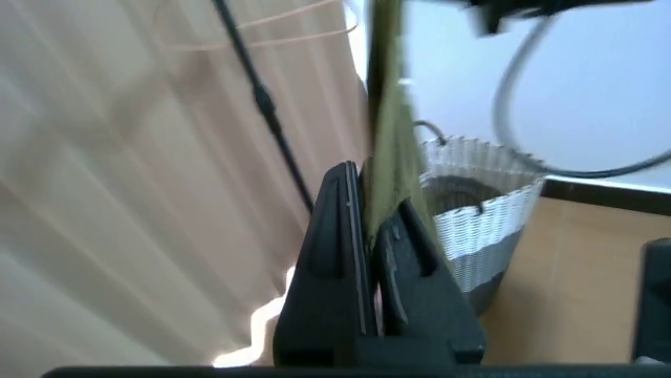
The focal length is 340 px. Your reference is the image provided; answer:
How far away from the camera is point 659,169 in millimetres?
1024

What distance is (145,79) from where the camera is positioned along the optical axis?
2.332 ft

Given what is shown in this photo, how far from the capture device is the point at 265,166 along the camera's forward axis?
3.440 feet

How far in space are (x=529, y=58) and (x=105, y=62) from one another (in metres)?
1.139

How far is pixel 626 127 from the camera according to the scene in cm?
99.8

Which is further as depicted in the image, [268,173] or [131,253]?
[268,173]

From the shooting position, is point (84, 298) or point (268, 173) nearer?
point (84, 298)

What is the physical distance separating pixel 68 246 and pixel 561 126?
4.553 ft

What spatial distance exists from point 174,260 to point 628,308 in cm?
119.4

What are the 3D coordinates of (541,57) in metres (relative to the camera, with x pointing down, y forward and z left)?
(-0.401, 1.026, -0.640)

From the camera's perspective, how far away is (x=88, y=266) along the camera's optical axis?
690mm

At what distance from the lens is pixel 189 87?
0.795m

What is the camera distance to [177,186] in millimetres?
826

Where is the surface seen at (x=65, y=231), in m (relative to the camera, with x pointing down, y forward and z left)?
(0.084, 0.649, 0.517)

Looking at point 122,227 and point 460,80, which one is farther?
point 460,80

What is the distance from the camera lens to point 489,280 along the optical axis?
89.1 cm

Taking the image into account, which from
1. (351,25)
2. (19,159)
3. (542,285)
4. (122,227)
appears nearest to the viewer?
(19,159)

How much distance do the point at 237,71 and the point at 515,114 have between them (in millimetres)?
930

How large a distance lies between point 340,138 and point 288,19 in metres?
0.477

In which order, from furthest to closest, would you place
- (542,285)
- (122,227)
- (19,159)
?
(542,285) → (122,227) → (19,159)

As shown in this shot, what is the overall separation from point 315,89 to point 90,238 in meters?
0.787

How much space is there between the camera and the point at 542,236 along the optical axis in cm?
112.0

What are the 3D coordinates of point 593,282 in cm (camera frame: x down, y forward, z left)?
(27.4, 96.7, -75.7)
